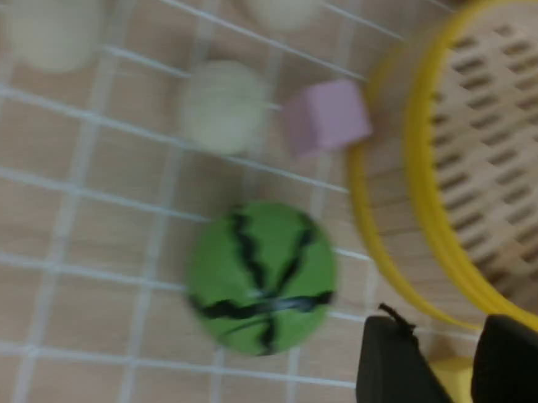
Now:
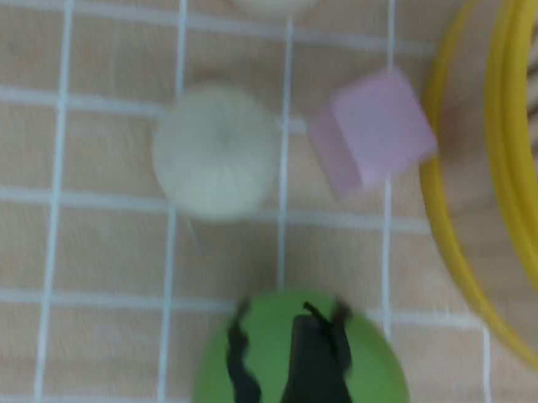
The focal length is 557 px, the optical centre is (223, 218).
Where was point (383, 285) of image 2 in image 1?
hidden
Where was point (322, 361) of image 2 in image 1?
on the gripper
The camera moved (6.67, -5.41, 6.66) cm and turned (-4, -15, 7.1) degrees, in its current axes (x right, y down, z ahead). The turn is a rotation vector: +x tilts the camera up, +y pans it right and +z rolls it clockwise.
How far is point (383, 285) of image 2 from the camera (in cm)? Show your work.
Match in image 1: hidden, so can't triangulate
Depth ≈ 24.5 cm
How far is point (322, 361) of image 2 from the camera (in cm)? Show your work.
Match in image 1: it moves with the camera, so can't triangulate
Depth ≈ 9.6 cm
